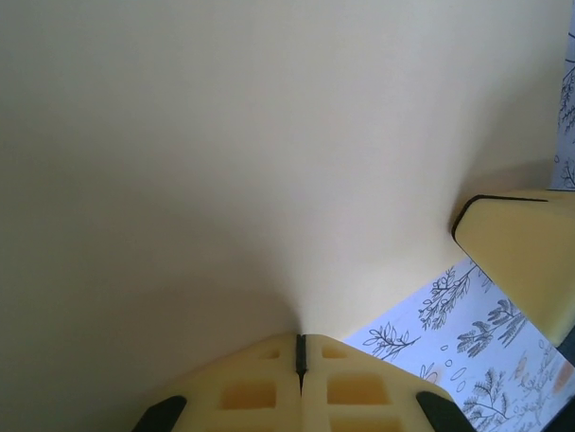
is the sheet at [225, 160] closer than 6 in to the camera yes
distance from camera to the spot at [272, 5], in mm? 65 mm
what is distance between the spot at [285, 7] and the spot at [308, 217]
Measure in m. 0.042 m
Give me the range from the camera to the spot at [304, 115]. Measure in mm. 75 mm
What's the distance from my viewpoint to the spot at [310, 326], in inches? 3.8 in
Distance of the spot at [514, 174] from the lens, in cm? 13.3 cm
